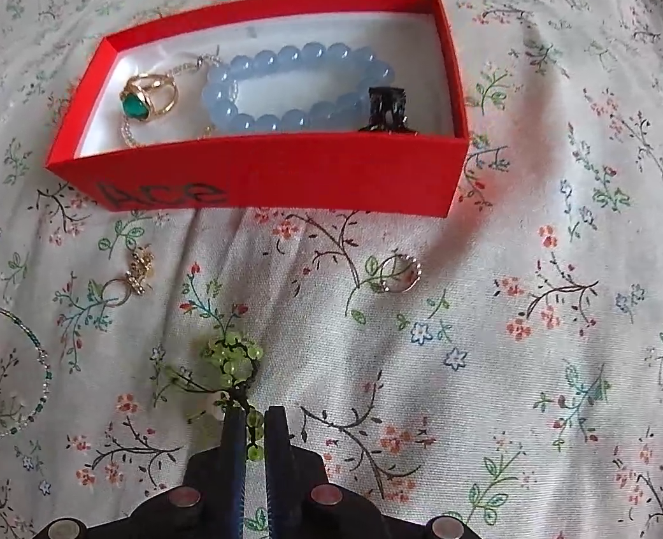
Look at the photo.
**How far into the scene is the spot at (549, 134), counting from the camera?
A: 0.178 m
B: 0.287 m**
A

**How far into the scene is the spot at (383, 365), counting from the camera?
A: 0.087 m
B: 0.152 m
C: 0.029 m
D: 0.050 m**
B

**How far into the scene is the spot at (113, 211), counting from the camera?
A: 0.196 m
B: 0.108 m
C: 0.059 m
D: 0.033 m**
A

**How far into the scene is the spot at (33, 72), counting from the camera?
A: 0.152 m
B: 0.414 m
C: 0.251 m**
C

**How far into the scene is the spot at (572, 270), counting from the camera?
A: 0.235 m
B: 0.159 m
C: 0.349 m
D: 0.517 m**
B

